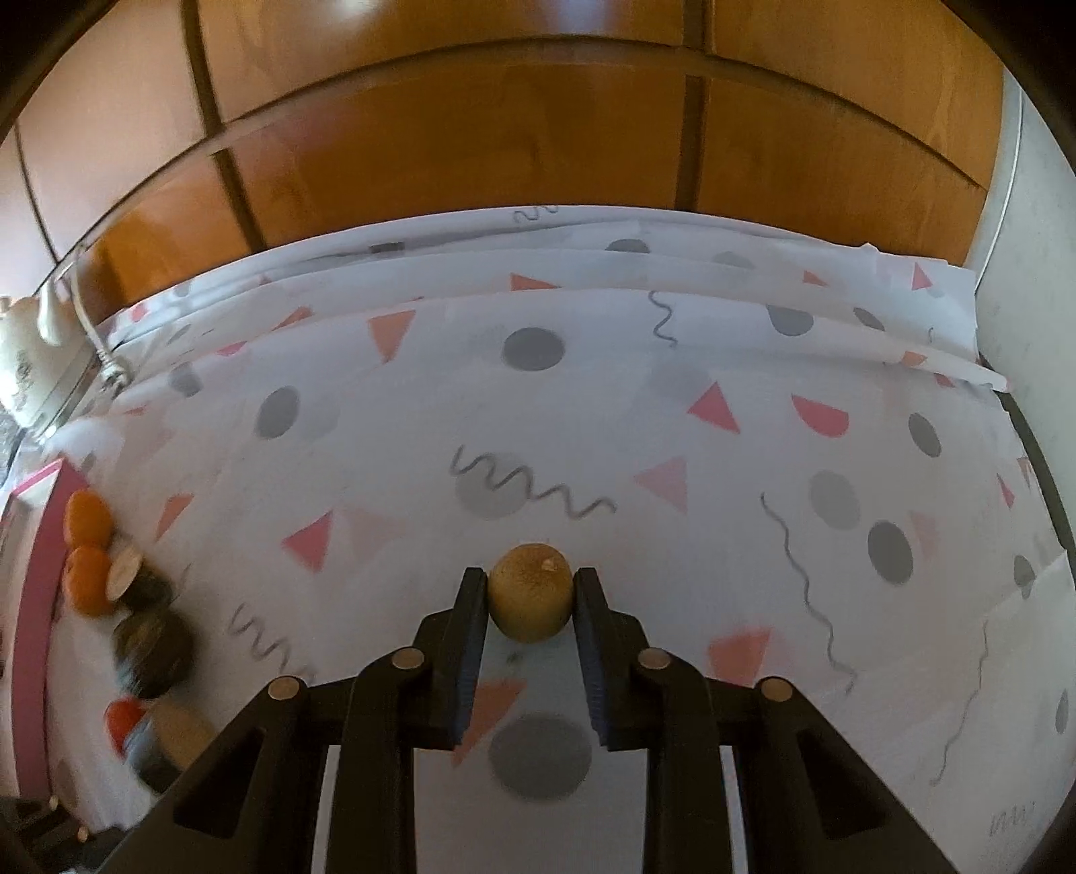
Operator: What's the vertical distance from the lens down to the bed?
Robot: The camera is at 0.136 m.
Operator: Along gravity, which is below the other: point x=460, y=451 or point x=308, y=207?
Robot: It's point x=460, y=451.
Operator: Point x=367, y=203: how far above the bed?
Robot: Its height is 0.041 m.
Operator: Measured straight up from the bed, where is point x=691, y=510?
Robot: It's 0.000 m up.
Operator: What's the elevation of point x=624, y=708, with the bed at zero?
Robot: It's 0.053 m up.
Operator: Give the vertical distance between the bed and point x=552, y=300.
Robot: It's 0.025 m up.
